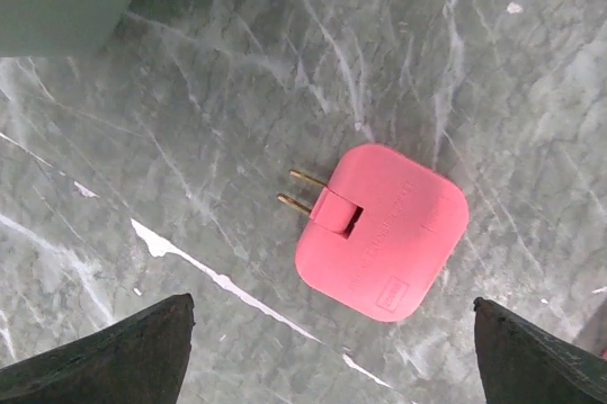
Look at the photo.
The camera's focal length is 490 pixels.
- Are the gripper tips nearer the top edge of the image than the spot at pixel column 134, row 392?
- Yes.
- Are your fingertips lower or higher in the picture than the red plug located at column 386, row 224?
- Lower.
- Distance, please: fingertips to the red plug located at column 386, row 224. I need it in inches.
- About 2.2 in.
